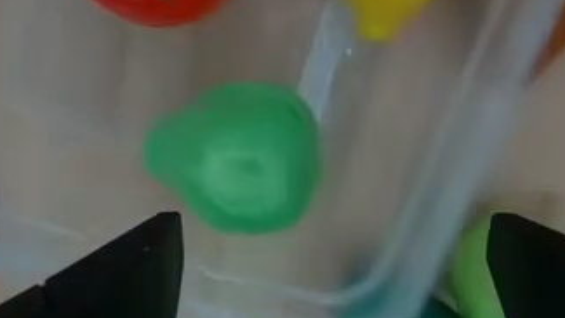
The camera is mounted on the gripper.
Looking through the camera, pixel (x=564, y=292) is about 83 mm away.
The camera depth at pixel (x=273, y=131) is 166 mm.
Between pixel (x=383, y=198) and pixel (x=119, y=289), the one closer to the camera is pixel (x=119, y=289).
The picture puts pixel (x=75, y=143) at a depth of 206 mm.
